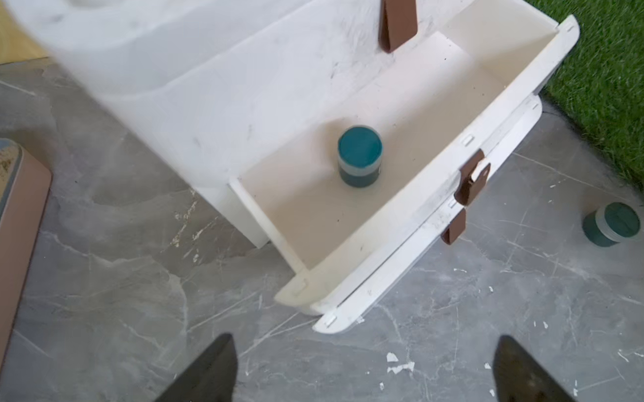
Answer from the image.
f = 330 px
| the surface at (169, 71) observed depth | 11.8 cm |
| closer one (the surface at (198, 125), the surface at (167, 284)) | The surface at (198, 125) |
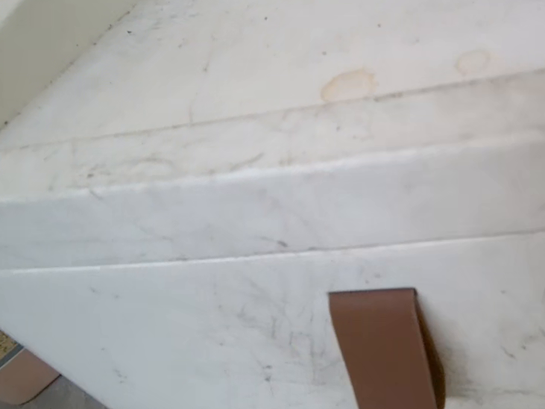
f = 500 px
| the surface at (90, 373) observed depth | 17.1 cm |
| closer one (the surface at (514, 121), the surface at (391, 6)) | The surface at (514, 121) |
